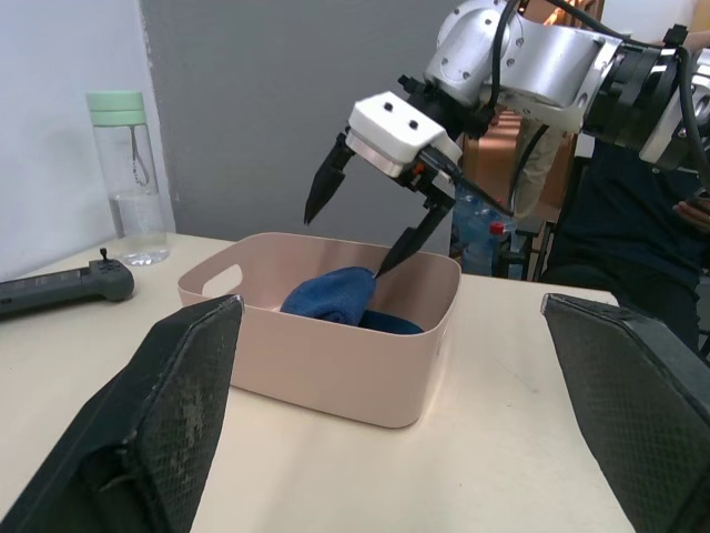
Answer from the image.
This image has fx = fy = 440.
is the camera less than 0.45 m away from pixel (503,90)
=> yep
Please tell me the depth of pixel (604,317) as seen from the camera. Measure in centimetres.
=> 7.9 cm
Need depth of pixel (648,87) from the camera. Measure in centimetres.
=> 26.8 cm
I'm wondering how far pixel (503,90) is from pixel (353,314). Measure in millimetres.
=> 208 mm
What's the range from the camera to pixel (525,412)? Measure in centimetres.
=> 36.8 cm
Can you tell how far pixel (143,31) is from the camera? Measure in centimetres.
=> 78.6 cm
